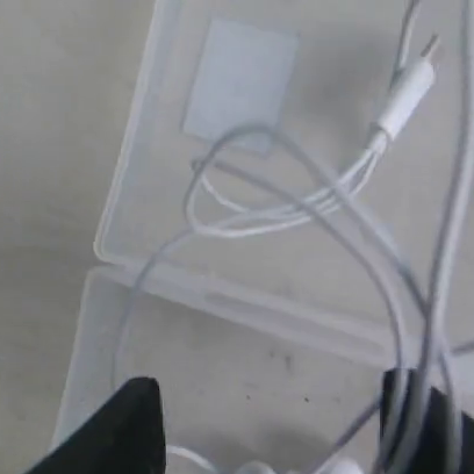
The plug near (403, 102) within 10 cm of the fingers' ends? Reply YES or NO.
YES
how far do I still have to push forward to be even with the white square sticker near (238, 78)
5.8 cm
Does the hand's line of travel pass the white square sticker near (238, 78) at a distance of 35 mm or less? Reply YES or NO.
NO
